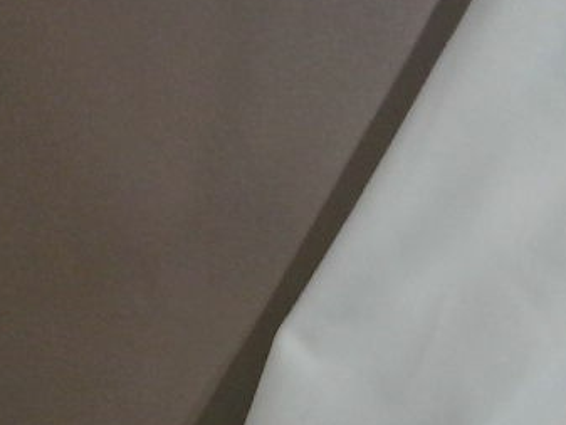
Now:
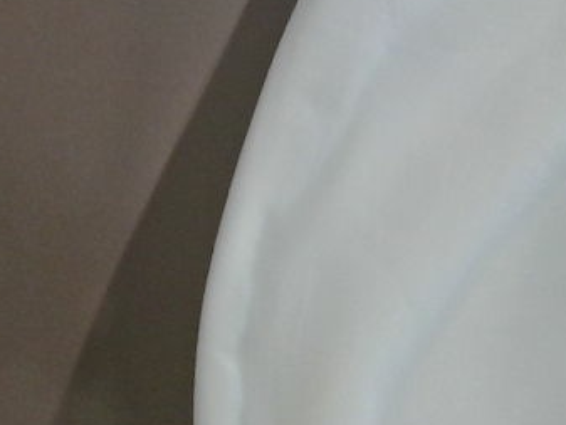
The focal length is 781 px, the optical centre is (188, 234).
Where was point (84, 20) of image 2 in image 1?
[244, 70]
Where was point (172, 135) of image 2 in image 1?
[326, 195]
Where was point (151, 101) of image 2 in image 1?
[307, 159]
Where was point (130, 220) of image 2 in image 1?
[276, 283]
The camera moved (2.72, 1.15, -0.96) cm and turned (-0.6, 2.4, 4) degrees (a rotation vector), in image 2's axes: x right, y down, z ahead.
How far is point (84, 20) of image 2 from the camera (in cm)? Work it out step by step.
In image 1: (244, 70)
Lens distortion: small
With the camera's turn undone = (244, 70) rotated by (0.6, -2.4, -4) degrees = (199, 59)
Parallax in x = 199 − 84 = 115 px
Pixels from centre = 199 − 188 = 11 px
Depth = (focal length × move right − pixels from centre × move ahead) ÷ parallax = (781 × 2.72 − 11 × (-0.96)) ÷ 115 = (2124.32 − (-10.56)) ÷ 115 = 2134.88 ÷ 115 = 18.6 cm
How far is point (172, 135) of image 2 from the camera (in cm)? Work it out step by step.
In image 1: (326, 195)
Lens distortion: small
With the camera's turn undone = (326, 195) rotated by (0.6, -2.4, -4) degrees = (289, 179)
Parallax in x = 289 − 172 = 117 px
Pixels from centre = 289 − 188 = 101 px
Depth = (focal length × move right − pixels from centre × move ahead) ÷ parallax = (781 × 2.72 − 101 × (-0.96)) ÷ 117 = (2124.32 − (-96.96)) ÷ 117 = 2221.28 ÷ 117 = 19.0 cm
